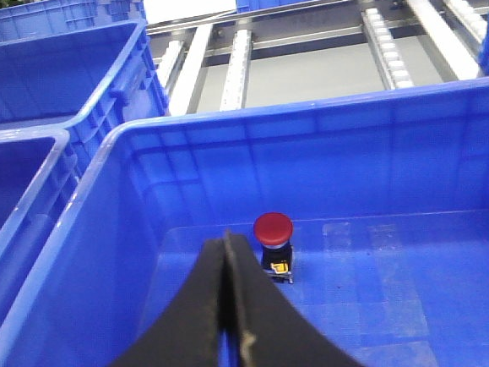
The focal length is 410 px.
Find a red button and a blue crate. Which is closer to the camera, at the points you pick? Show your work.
Red button: pixel (273, 227), depth ~ 40.4 cm
Blue crate: pixel (76, 12), depth ~ 147.1 cm
Depths: 40.4 < 147.1
Closer: red button
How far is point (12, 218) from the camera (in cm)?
36.2
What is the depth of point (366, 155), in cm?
42.4
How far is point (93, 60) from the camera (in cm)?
76.5
